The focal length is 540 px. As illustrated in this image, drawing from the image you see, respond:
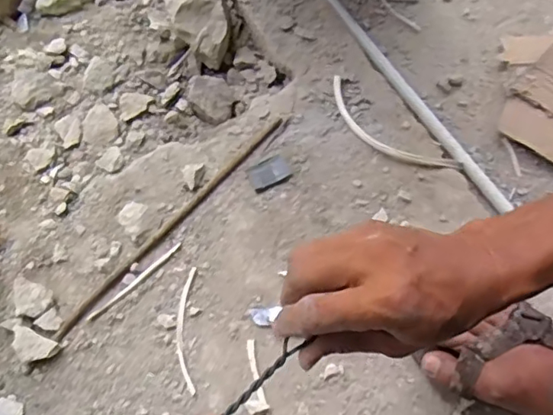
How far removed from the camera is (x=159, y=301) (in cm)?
59.1

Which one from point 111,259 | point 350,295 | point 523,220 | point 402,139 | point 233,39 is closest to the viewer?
point 350,295

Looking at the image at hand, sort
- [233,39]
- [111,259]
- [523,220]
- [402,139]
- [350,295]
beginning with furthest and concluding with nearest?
1. [233,39]
2. [402,139]
3. [111,259]
4. [523,220]
5. [350,295]

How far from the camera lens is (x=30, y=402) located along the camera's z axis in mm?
545

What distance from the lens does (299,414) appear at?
569mm

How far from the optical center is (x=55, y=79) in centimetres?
68.1

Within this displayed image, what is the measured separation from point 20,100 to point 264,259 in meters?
0.366

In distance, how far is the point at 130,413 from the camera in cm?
55.0

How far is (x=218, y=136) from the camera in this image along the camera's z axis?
66.6 centimetres

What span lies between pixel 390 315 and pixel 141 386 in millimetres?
357

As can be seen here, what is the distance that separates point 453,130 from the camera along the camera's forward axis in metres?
0.731

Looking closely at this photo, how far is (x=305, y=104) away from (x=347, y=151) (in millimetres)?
82

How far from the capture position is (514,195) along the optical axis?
697 millimetres

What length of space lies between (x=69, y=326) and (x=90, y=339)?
0.084 feet

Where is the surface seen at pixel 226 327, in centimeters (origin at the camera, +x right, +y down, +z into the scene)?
(-5.4, 13.2, 59.1)

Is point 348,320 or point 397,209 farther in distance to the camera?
point 397,209

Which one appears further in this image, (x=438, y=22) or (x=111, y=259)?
(x=438, y=22)

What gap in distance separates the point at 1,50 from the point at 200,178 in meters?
0.343

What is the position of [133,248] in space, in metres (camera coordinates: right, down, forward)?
(-0.163, 0.046, 0.608)

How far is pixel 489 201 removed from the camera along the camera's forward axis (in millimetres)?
685

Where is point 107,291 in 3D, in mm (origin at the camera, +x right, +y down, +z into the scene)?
(-186, 93, 589)

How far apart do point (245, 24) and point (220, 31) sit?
56 millimetres

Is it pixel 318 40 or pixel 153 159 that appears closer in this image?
pixel 153 159
